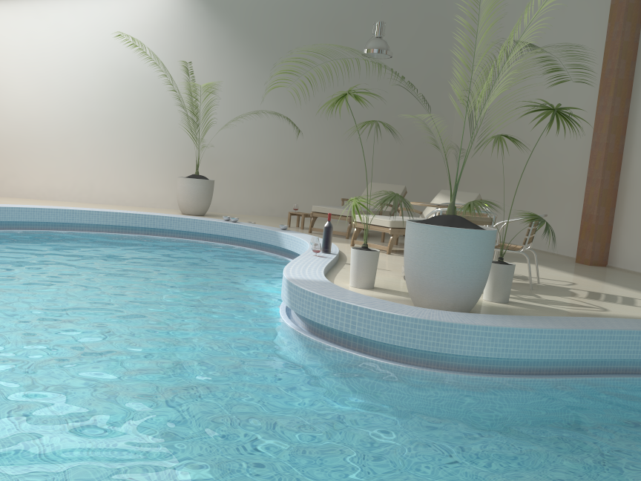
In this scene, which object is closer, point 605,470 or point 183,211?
point 605,470

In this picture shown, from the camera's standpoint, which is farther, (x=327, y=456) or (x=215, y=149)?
(x=215, y=149)

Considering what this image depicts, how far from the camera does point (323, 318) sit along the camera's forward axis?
4.64m

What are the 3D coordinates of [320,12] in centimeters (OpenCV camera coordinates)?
(-1, -441, 1277)

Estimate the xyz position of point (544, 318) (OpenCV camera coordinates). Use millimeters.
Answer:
(1550, 538, 4608)

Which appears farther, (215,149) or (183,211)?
(215,149)

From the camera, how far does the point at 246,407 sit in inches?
128

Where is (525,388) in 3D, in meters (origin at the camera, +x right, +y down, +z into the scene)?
(1.25, 0.91, 4.06)

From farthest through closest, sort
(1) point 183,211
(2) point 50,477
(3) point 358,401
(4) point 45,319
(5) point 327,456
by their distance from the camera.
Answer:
(1) point 183,211
(4) point 45,319
(3) point 358,401
(5) point 327,456
(2) point 50,477

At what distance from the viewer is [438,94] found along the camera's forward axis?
13716 millimetres

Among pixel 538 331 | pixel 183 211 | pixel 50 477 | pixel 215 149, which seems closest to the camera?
pixel 50 477

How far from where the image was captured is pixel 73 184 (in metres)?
11.8

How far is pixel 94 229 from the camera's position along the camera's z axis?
983 cm

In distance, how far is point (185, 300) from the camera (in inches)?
222

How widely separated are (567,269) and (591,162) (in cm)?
179

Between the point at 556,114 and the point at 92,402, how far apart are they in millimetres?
4343

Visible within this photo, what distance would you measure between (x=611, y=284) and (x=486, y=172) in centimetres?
543

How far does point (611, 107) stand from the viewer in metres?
9.10

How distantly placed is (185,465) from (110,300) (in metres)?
3.02

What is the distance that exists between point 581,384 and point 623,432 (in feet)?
2.65

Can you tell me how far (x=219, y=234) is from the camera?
388 inches

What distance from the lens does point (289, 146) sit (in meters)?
12.9

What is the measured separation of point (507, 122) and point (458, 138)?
1.78 meters
